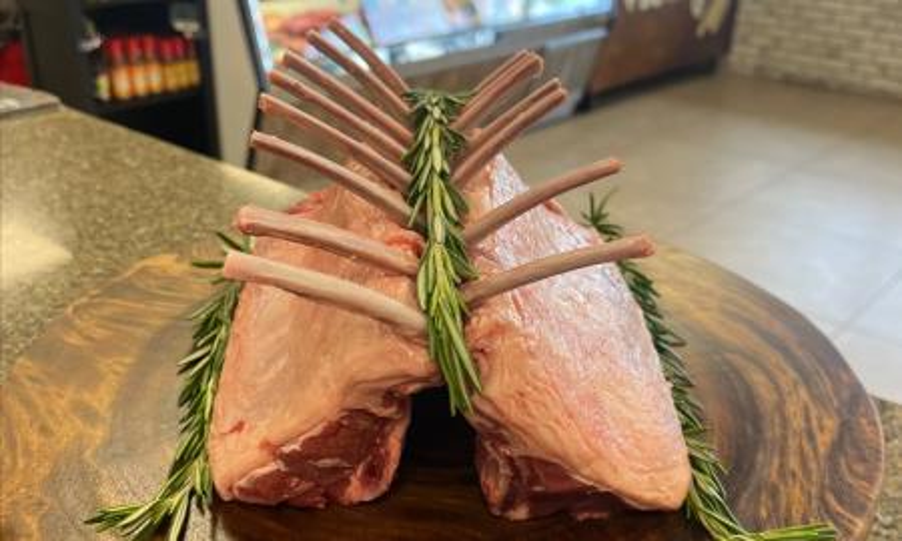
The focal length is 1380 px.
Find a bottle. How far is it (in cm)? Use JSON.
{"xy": [119, 71], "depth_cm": 406.7}
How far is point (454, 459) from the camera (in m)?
1.31
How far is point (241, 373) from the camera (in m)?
1.28
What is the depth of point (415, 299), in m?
1.16
